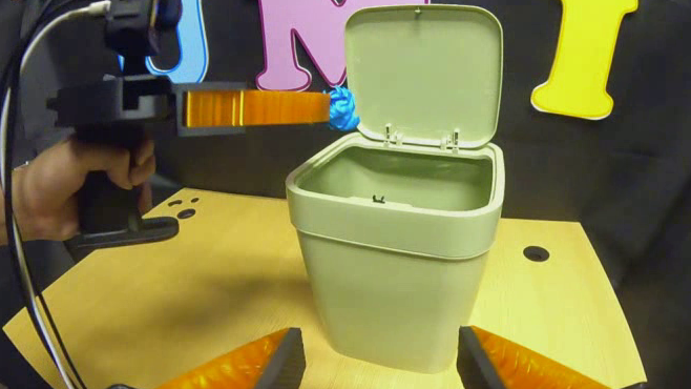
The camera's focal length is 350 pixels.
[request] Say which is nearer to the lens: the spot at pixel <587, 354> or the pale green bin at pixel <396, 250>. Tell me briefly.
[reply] The pale green bin at pixel <396, 250> is nearer.
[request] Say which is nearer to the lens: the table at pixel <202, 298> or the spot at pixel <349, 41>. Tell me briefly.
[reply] The spot at pixel <349, 41> is nearer.
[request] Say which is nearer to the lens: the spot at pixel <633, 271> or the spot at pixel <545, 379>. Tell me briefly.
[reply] The spot at pixel <545, 379> is nearer.
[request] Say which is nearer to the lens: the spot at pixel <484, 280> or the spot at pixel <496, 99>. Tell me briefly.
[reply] The spot at pixel <496, 99> is nearer.
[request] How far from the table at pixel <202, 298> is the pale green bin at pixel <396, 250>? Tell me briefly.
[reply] About 17.6 inches apart.
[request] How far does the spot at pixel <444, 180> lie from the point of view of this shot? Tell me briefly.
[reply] I'd estimate 17.5 inches.
